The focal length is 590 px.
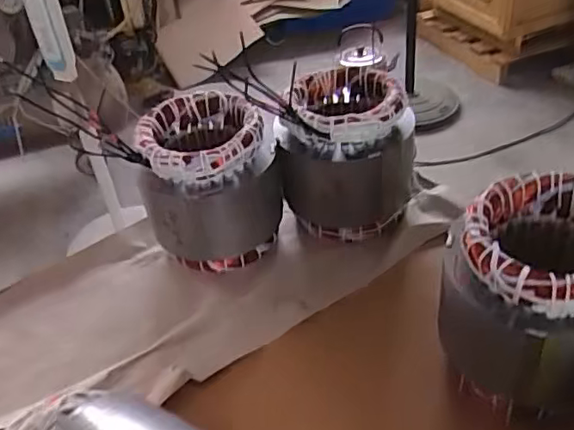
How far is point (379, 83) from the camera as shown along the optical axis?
0.657 m

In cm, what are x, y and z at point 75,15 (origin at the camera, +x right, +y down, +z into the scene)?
(-80.5, -76.1, 224.5)

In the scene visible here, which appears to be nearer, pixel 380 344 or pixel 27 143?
pixel 380 344

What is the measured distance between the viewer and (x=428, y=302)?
2.024 ft

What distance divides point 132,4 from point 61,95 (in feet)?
2.158

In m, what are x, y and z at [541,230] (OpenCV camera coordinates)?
(0.214, 0.013, 0.498)

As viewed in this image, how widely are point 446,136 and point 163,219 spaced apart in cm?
204.1

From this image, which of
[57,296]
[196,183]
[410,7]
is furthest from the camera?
[410,7]

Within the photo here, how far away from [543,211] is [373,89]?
25.4 cm

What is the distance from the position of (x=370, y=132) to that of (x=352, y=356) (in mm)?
225

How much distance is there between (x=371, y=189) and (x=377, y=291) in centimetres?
10.9

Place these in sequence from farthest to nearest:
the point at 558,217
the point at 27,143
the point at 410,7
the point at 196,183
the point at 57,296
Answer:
the point at 410,7 > the point at 27,143 > the point at 57,296 > the point at 196,183 > the point at 558,217

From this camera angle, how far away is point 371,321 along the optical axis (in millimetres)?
612

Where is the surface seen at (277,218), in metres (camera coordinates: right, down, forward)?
(-0.011, 0.003, 0.672)

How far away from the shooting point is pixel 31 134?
223.5 centimetres

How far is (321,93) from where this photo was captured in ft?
2.257

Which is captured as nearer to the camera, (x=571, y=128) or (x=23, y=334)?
(x=23, y=334)

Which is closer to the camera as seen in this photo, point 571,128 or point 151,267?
point 151,267

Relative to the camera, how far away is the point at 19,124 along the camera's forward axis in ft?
7.179

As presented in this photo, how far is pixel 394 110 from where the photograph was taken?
1.976 ft

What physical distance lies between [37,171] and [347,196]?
2233 millimetres

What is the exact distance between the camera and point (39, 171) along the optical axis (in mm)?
2543

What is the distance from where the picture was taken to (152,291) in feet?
2.165
